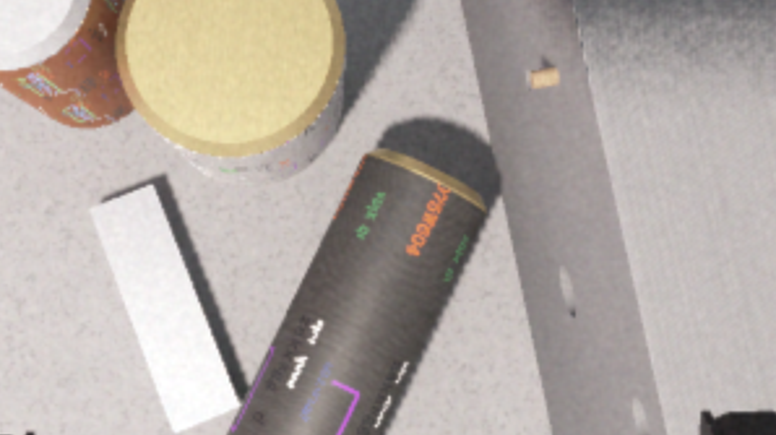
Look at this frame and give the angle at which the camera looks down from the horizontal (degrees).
About 85°.
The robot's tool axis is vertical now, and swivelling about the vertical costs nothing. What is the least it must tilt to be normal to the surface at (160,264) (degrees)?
About 0°.
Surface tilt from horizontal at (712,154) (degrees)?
About 0°.
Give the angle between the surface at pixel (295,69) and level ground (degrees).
About 0°.
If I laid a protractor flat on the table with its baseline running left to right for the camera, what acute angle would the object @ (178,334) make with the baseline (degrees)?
About 68°.
